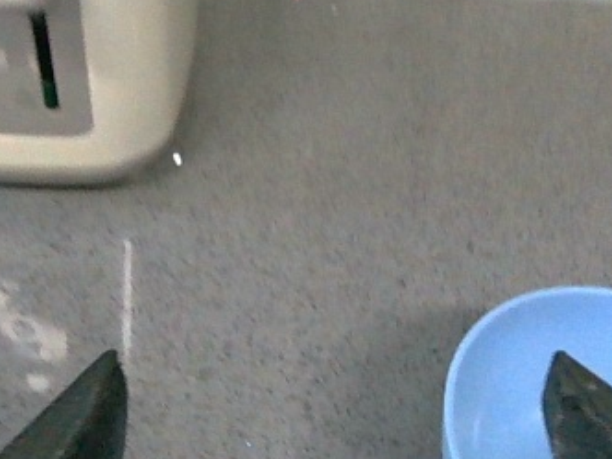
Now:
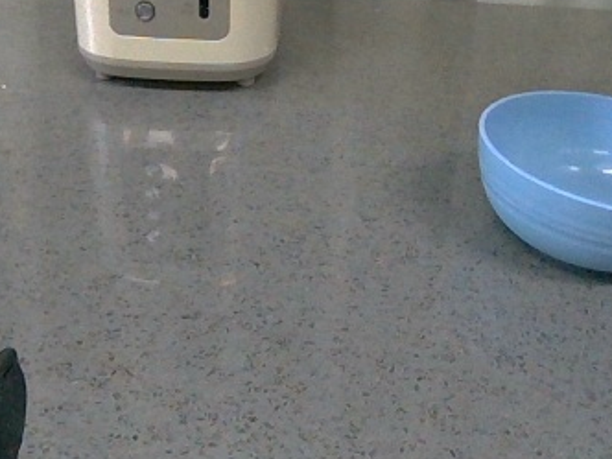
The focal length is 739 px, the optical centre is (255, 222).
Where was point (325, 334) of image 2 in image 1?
out of view
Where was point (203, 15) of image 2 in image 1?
[51, 107]
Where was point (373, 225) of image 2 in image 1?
out of view
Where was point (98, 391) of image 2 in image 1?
out of view
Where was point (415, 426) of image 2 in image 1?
out of view
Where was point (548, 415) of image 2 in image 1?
out of view
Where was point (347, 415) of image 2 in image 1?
out of view
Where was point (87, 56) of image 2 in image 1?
out of view
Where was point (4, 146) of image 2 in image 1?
out of view
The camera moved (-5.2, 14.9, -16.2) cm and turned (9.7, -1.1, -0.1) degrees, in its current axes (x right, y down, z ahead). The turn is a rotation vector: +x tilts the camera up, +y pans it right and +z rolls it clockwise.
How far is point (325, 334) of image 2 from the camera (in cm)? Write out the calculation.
In image 1: out of view, so can't triangulate
Estimated depth ~ 32.9 cm
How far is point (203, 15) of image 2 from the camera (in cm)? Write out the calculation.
In image 1: (51, 107)
Lens distortion: small
Corrected for the turn = (51, 107) rotated by (-9.7, 1.1, 0.1) degrees = (69, 233)
Parallax in y = 233 - 15 = 218 px
Pixels from centre = 233 - 222 = 11 px
Depth = (focal length * move down - pixels from centre * move ahead) / parallax = (739 * 14.9 - 11 * (-16.2)) / 218 = (11011.1 - (-178.2)) / 218 = 11189.3 / 218 = 51.3 cm
